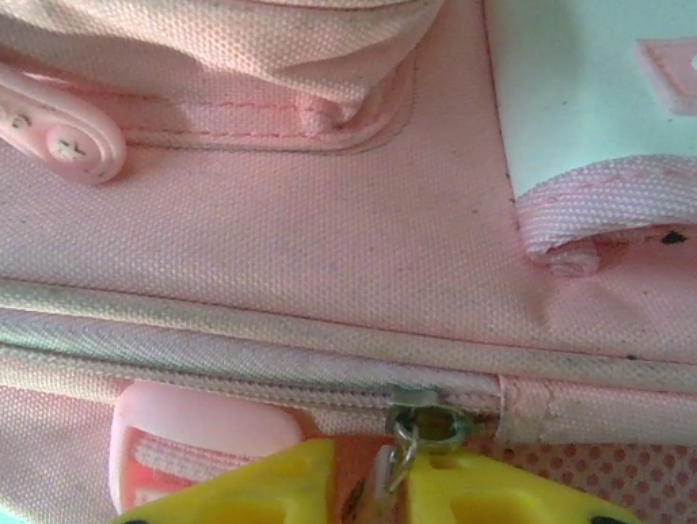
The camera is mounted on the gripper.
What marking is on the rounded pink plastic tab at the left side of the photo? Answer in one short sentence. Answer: It has a small raised circle with a dark mark on it.
Checking: how far is the metal slider @ x=426, y=421 from point x=33, y=403? Answer in a sentence. Answer: Between the metal slider @ x=426, y=421 and point x=33, y=403, the distance is 6.8 cm.
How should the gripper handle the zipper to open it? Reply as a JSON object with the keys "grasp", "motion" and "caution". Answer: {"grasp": "close the fingers firmly on the pull hanging from the metal slider", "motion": "pull steadily along the line of the zipper teeth, towards the left", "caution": "avoid pinching the fabric and stop if the slider jams"}
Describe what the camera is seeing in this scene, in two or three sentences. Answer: The view is a close-up of a pink fabric bag with a zipper, webbing trim, a plastic buckle and a pale mint-coloured panel. Two yellow gripper fingers reach in from the bottom edge, on either side of the pull hanging from the metal zipper slider. The fabric looks a little worn and dirty in places.
